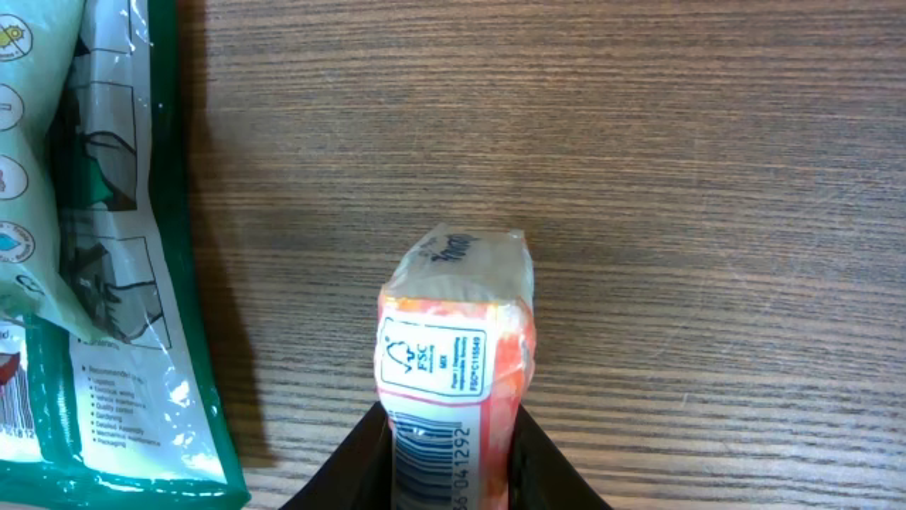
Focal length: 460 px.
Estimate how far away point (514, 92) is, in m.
0.138
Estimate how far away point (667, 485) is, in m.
0.160
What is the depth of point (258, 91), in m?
0.150
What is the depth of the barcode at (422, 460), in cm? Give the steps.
Physical size ≈ 1.3 cm
Opposite edges: (395, 461), (469, 459)
Size in pixels = √((469 − 395)² + (461 − 459)²) = 74 px
Depth = focal length × physical size / size in pixels = 460 × 1.3 / 74 = 8.1 cm
